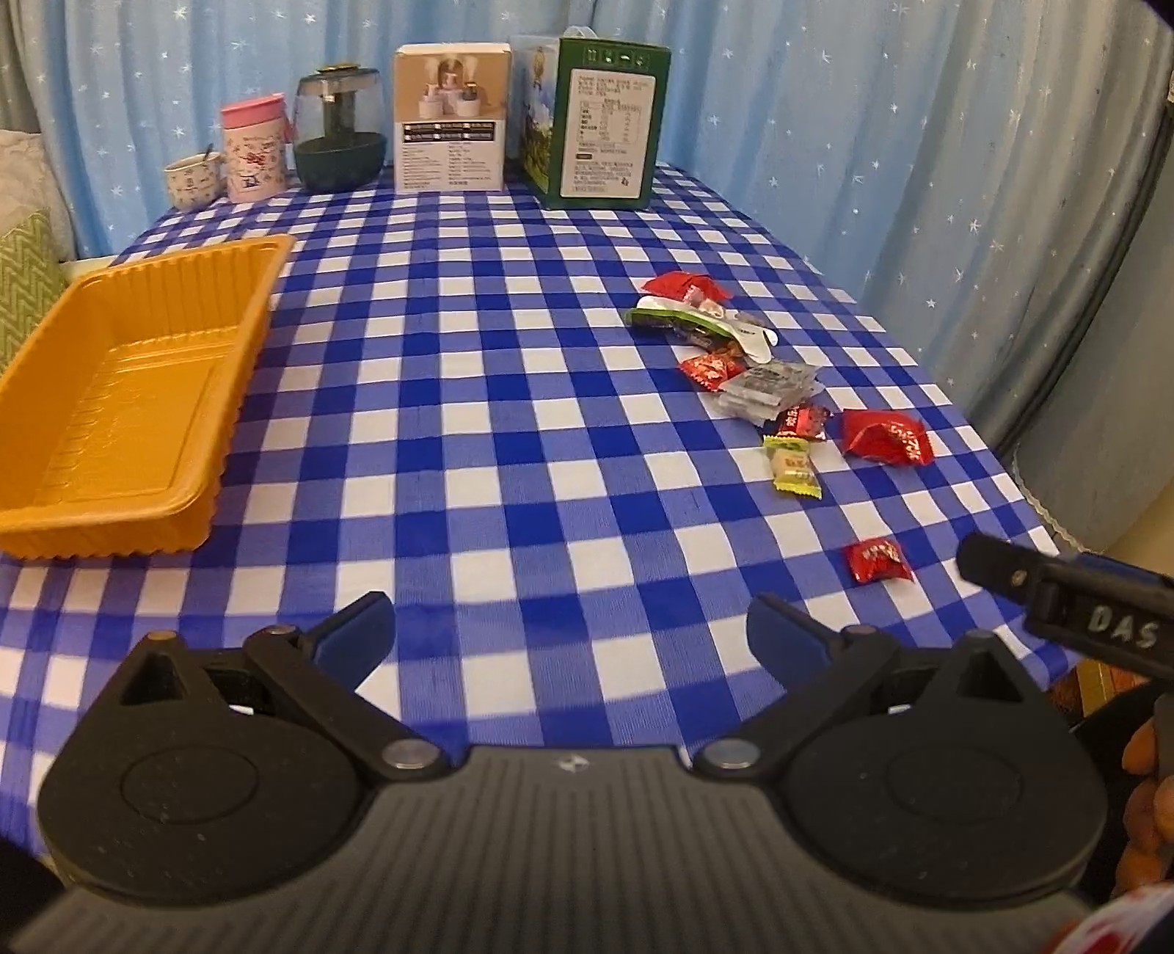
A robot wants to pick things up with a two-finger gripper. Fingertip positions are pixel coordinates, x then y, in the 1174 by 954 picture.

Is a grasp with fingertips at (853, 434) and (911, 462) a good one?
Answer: No

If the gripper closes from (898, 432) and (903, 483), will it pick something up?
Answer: Yes

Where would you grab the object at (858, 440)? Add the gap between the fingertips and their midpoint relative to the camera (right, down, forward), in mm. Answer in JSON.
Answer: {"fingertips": [[836, 411], [928, 481]], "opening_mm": 82, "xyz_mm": [212, -12, 331]}

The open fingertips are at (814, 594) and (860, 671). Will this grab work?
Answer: No

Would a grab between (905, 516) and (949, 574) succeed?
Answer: No

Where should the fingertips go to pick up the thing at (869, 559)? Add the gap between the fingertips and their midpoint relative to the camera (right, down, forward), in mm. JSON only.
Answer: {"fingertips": [[870, 534], [894, 602]], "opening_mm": 45, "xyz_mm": [171, 57, 264]}

